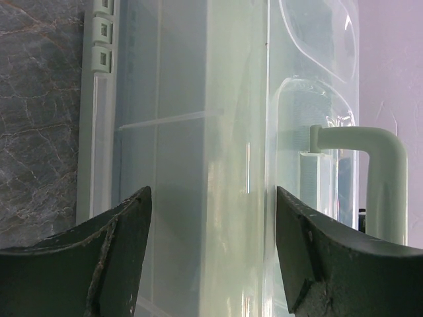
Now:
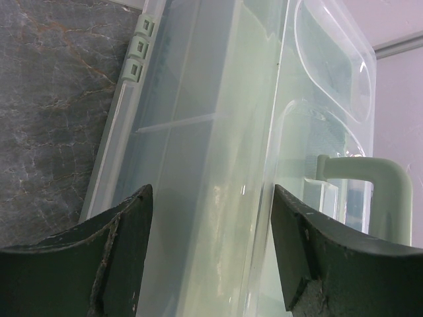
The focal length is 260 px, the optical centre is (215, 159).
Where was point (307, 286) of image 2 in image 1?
on the gripper
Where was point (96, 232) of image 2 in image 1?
on the gripper
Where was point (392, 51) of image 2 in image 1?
out of view
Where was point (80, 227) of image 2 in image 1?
on the gripper
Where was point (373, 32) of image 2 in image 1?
out of view
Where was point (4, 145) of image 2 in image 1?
out of view
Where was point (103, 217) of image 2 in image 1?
on the gripper
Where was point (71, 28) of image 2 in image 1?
out of view
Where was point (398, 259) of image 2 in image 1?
on the gripper
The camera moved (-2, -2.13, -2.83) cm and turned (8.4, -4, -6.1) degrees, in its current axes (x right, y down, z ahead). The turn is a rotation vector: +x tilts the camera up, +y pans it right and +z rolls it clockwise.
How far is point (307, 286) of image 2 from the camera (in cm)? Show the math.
In image 1: it moves with the camera, so can't triangulate
Estimated depth ≈ 8.9 cm
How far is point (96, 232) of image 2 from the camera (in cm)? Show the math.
In image 1: it moves with the camera, so can't triangulate
Estimated depth ≈ 8.2 cm
